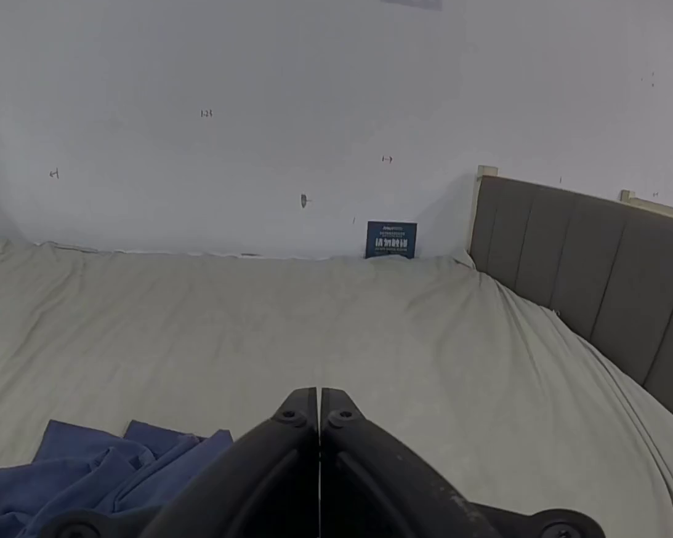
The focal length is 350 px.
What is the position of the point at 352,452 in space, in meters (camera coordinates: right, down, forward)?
(0.004, 0.043, 0.075)

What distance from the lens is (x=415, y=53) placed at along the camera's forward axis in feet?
3.301

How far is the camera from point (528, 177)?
3.883 ft

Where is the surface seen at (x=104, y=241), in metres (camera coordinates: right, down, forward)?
(-0.856, -0.087, 1.107)

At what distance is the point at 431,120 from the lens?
1.089 m

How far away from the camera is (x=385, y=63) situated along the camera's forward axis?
3.319ft

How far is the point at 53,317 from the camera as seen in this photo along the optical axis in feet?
1.827

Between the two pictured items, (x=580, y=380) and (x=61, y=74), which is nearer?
(x=580, y=380)

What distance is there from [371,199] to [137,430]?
97.8 cm

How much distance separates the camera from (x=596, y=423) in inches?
15.00

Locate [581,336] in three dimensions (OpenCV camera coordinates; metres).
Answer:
(0.477, 0.140, 0.570)

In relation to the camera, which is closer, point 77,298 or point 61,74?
point 77,298

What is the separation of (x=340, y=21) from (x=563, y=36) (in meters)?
0.926

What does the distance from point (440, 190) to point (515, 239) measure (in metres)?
0.393

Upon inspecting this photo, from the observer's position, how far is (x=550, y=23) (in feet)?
3.228

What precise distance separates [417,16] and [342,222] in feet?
2.536

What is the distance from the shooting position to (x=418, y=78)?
3.401 feet

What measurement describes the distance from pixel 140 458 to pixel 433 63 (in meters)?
1.281

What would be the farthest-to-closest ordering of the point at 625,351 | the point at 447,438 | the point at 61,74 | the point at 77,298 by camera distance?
the point at 61,74
the point at 77,298
the point at 625,351
the point at 447,438

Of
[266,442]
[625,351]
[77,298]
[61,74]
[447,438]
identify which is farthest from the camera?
[61,74]

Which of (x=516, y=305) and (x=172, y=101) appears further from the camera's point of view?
(x=172, y=101)

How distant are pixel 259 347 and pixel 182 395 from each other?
0.553 feet

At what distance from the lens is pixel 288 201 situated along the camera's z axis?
3.719 ft
